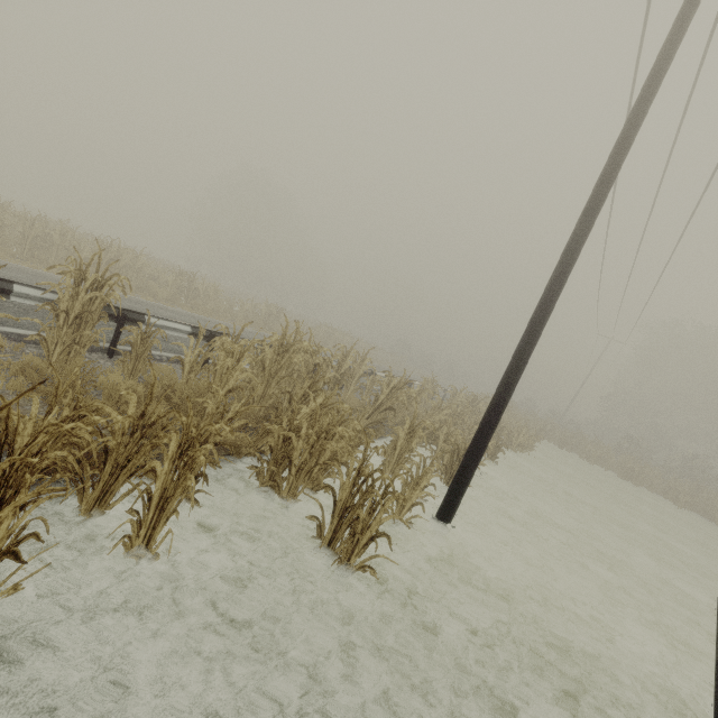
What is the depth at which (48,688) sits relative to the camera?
2.30m

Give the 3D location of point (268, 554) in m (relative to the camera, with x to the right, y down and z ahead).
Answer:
(-1.08, 2.34, 4.29)

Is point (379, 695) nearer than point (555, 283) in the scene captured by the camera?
Yes

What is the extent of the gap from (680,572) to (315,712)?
13781 millimetres

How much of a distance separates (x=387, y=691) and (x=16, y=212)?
20302mm

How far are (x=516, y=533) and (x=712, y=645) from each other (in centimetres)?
384

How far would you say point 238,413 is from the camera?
4.27 metres

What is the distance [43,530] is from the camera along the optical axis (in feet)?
10.7

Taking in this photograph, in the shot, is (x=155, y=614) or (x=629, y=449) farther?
(x=629, y=449)

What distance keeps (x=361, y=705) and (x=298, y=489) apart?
2825mm

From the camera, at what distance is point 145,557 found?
323 centimetres

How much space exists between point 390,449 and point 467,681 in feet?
16.0

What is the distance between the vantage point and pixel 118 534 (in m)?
3.64

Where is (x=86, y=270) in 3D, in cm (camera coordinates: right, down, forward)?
(-382, -124, 504)

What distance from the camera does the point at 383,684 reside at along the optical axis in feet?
10.8

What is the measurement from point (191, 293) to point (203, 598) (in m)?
18.4

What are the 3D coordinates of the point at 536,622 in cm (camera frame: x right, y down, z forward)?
(264, 391, 533)

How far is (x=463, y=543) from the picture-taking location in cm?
685

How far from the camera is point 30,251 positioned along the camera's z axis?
1330cm

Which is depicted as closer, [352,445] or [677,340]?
[352,445]

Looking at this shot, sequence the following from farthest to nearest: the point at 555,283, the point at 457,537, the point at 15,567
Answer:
the point at 457,537, the point at 555,283, the point at 15,567

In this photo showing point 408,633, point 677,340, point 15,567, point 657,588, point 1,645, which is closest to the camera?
point 1,645
